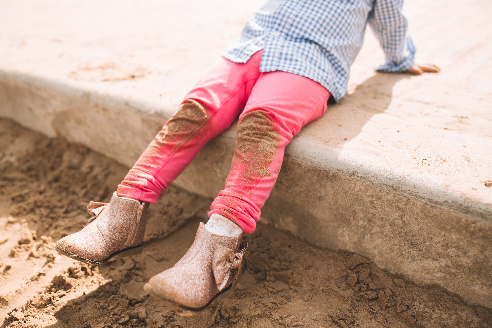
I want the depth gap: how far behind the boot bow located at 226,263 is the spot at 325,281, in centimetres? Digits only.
10.0
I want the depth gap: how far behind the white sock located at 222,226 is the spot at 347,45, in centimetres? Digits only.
20.3
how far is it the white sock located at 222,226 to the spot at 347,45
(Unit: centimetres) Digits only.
43.6
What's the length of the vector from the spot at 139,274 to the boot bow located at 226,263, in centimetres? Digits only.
21.4
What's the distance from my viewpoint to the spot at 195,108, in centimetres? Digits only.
64.1
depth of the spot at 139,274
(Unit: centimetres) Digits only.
66.5
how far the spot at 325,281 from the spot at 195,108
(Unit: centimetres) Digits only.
35.5
